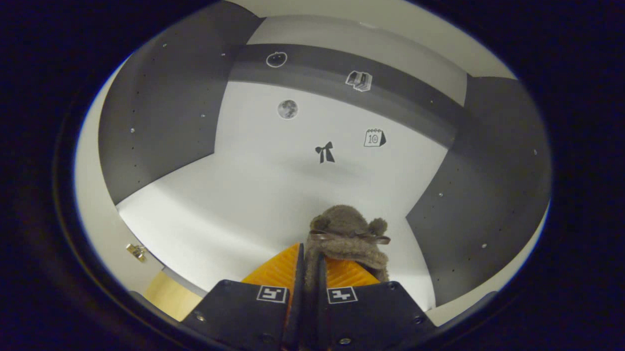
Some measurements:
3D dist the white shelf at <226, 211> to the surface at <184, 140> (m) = 0.178
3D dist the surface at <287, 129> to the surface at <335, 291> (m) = 0.289
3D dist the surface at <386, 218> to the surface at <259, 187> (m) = 0.283
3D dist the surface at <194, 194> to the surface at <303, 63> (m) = 0.323
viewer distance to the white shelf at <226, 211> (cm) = 20.4
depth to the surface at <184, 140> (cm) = 22.1
